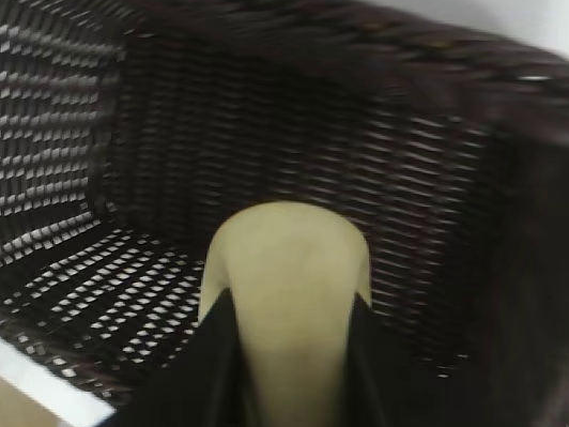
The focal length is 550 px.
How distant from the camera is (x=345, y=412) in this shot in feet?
0.318

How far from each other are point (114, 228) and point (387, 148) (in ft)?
0.604

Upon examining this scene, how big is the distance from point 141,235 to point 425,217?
0.179 m

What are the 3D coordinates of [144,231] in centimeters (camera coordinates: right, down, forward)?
(-9.1, 1.2, 35.7)

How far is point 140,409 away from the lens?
7.5 centimetres

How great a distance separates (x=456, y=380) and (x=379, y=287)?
0.199ft

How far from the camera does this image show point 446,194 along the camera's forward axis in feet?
0.964

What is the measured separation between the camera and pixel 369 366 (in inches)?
3.46

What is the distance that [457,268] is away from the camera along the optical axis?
0.297 meters

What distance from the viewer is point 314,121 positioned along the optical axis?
30.9cm

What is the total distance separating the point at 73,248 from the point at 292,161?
0.145 m

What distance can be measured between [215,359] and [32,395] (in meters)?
0.365

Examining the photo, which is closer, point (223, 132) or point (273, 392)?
point (273, 392)

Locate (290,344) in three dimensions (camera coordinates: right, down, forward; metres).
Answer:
(0.001, 0.022, 0.094)

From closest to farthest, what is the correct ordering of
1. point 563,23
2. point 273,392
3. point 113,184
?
point 273,392, point 563,23, point 113,184

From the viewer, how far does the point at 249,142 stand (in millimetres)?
325

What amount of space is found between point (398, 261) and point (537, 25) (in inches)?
5.42

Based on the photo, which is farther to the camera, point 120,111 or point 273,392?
point 120,111

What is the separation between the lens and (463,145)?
0.287 m

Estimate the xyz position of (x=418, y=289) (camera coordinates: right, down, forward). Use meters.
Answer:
(0.073, 0.041, 0.305)

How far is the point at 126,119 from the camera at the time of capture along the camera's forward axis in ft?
1.149

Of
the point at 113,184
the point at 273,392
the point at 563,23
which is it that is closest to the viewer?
the point at 273,392

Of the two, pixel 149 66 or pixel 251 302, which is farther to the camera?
pixel 149 66
